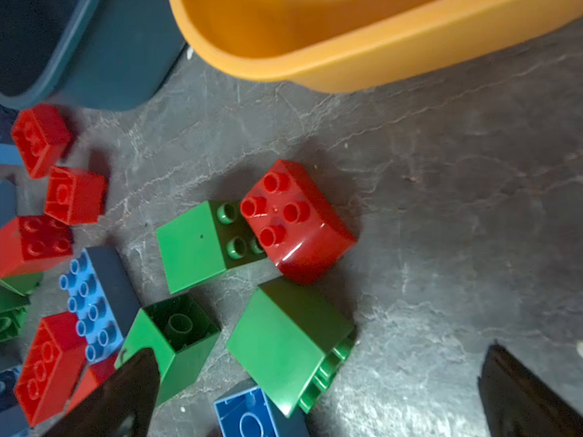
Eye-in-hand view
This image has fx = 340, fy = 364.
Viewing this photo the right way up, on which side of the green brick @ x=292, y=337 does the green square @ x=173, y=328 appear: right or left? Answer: Left
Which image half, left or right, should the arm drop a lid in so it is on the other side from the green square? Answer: Right
